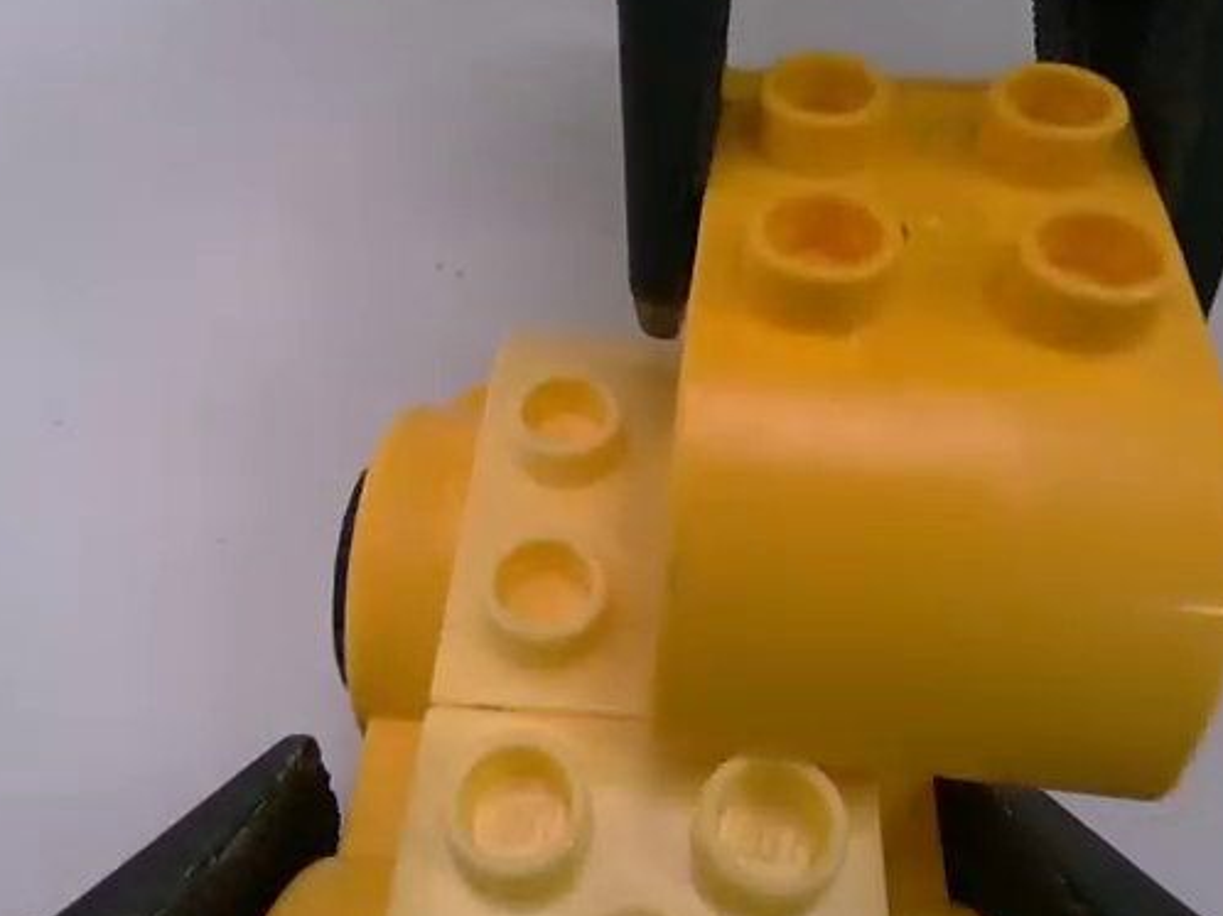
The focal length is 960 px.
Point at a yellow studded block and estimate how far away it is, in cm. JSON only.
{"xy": [593, 877], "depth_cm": 5.8}
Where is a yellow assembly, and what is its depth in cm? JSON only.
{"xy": [691, 607], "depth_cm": 5.9}
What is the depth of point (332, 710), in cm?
11.2
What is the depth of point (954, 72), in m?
0.181
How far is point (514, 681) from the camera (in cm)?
6.6
